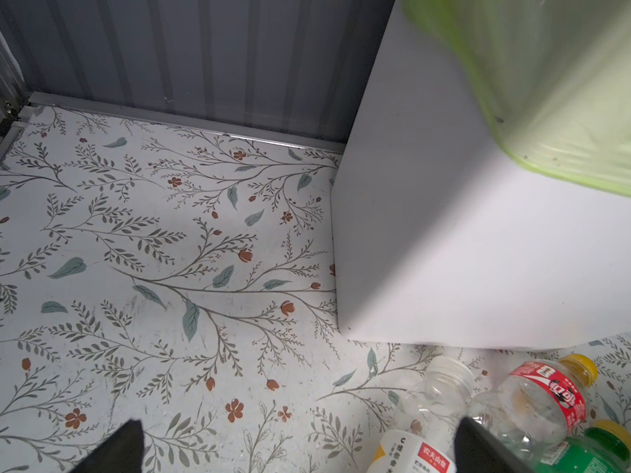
From the camera's point of view, which way should the gripper move to reach the yellow cap near <576, 361>, left or right? Format: JSON -> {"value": "right"}
Trimming the image upward from its lower edge, which of the green bottle near <585, 464> or the yellow cap near <576, 361> is the first to be trimmed off? Format: JSON -> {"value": "the green bottle"}
A puck slides from the green bottle near <585, 464> horizontally toward the left border of the image. Will it go over the image's central vertical line? Format: JSON -> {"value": "yes"}
Would the yellow cap near <576, 361> be on the left or right hand side of a person facing the camera head-on? Format: JSON -> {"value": "left"}
Tearing strips off a print of this image starting at its top, which of the green bottle near <585, 464> or the yellow cap near <576, 361> is torn away first? Format: JSON -> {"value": "the yellow cap"}
Pushed sideways the long way to the frame's border, which border does the green bottle near <585, 464> hit, left or right? Format: JSON -> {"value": "left"}
